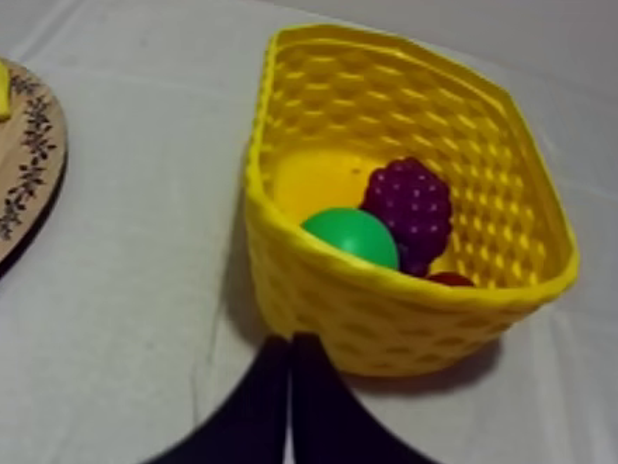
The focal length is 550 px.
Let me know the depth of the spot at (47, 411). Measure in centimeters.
24.1 cm
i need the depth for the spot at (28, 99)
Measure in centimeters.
37.6 cm
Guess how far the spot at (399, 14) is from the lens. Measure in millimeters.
593 mm
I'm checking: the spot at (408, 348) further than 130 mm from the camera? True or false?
true
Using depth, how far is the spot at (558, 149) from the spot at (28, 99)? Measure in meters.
0.500 m
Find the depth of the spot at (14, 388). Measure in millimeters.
243 mm
